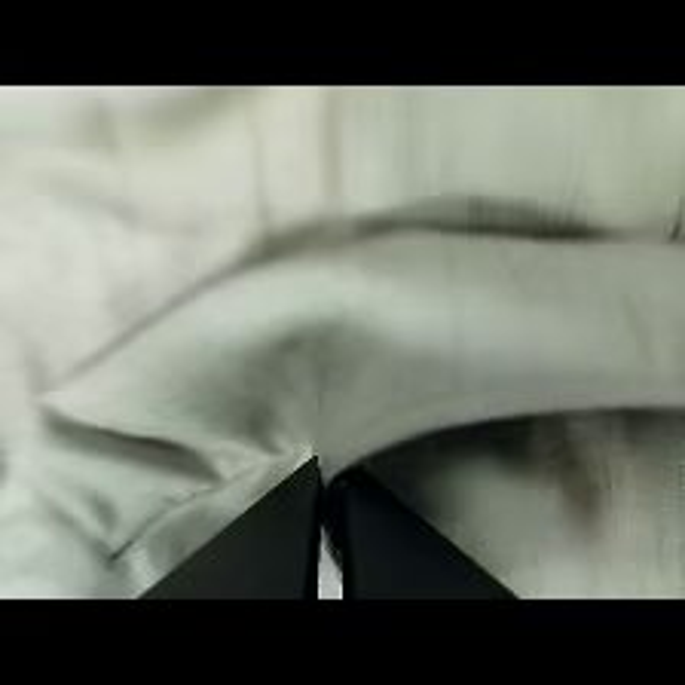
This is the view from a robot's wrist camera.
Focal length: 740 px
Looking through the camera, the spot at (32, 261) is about 0.20 metres away.
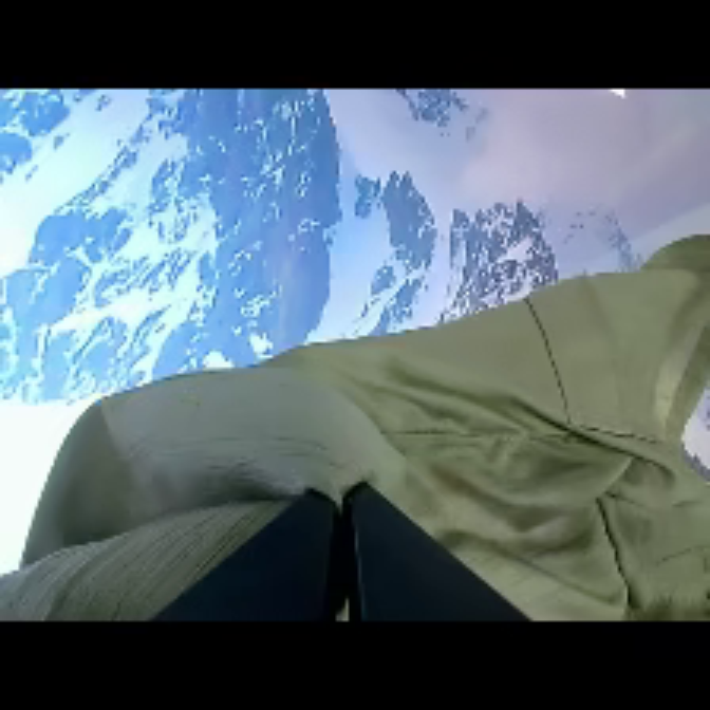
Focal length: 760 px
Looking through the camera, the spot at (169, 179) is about 0.39 metres away.
